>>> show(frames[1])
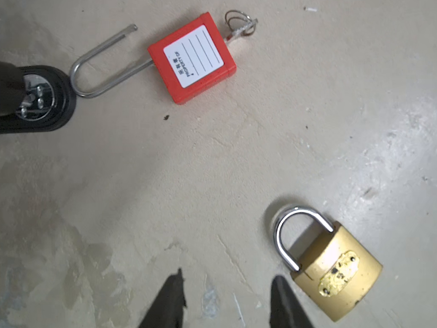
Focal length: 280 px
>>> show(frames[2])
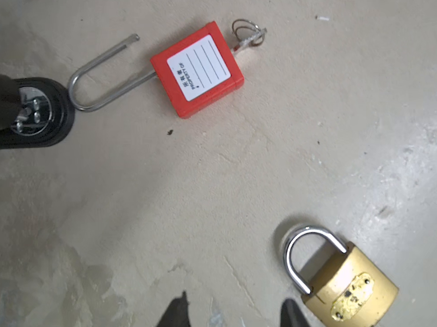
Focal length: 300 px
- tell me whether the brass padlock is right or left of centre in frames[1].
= right
